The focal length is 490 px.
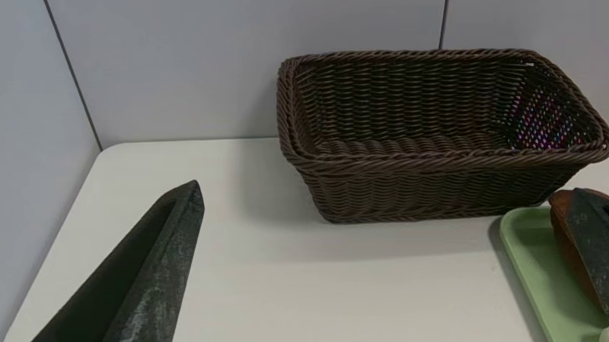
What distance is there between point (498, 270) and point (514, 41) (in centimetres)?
27.5

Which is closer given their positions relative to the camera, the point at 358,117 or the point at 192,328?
the point at 192,328

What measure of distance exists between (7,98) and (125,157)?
0.17 m

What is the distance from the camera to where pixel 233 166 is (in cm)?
57.4

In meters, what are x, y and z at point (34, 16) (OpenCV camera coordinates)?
(-0.254, -0.145, 0.498)

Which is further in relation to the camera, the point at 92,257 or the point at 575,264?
the point at 92,257

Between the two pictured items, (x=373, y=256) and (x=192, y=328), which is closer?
(x=192, y=328)

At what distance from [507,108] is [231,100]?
1.068ft

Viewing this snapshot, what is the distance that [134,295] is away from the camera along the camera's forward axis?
83 mm

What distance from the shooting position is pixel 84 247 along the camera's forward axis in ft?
1.58

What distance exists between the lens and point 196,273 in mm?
444

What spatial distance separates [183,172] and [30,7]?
0.21 metres

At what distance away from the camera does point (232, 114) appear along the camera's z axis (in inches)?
23.66

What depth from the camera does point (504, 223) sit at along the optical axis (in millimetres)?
454

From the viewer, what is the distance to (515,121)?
56.3 cm

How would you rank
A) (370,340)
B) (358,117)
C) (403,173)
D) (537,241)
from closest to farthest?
(370,340) → (403,173) → (537,241) → (358,117)

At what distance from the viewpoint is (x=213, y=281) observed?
435 mm

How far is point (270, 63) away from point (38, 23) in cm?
22.6

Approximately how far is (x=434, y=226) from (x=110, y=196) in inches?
13.49

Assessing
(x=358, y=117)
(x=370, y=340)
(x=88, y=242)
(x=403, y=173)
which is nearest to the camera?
(x=370, y=340)

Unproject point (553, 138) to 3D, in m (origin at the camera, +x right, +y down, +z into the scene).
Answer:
(0.259, -0.034, 0.492)

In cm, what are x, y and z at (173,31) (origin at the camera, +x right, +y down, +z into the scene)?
(-13.6, -14.5, 54.2)

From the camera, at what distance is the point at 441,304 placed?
1.307 feet
